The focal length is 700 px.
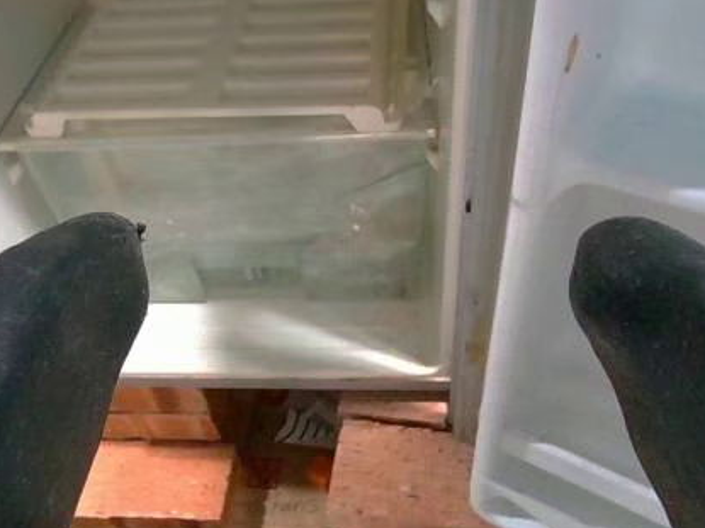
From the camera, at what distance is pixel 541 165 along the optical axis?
29.5cm

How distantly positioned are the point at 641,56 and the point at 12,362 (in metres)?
0.298

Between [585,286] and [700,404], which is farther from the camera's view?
[585,286]

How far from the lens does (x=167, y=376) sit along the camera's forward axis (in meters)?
0.714

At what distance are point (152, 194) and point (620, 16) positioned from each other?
47.5cm

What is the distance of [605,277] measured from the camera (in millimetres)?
95

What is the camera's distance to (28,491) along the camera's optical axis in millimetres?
67

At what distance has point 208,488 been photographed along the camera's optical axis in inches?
31.95

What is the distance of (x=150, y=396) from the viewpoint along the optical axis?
2.532 feet

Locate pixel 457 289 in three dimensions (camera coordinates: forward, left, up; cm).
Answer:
(55.8, -8.3, -2.0)

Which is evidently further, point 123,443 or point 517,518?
point 123,443

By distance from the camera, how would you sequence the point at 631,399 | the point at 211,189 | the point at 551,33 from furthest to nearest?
the point at 211,189, the point at 551,33, the point at 631,399

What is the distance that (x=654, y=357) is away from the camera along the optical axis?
8.6 centimetres

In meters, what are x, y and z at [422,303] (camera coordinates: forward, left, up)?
(0.733, -0.072, -0.040)

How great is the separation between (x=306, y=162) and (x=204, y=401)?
0.327m

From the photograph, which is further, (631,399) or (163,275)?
(163,275)

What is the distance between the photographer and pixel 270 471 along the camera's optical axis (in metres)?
0.891

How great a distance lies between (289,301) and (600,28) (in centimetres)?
53.0

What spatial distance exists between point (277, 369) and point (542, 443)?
0.315 m

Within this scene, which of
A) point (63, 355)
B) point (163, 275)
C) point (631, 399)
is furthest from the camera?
point (163, 275)

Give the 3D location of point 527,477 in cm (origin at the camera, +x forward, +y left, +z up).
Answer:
(48.8, -11.8, -14.5)

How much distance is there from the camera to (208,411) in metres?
0.796

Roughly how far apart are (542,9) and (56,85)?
49.8 cm
